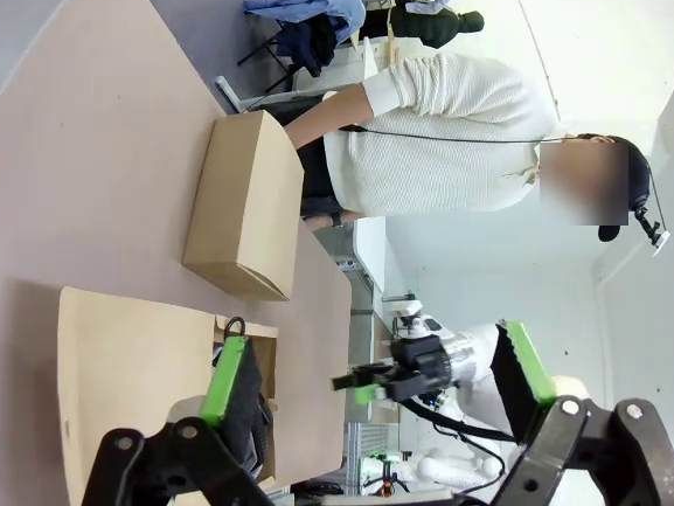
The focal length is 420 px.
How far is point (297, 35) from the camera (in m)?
2.27
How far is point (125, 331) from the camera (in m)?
0.33
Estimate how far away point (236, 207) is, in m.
0.54
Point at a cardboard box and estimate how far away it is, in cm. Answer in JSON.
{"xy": [242, 240], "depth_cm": 52.3}
